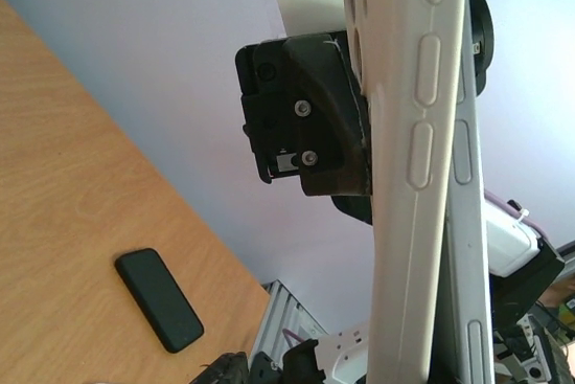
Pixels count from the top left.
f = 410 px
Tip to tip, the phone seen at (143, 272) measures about 5.8 inches.
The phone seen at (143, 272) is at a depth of 22.0 inches.
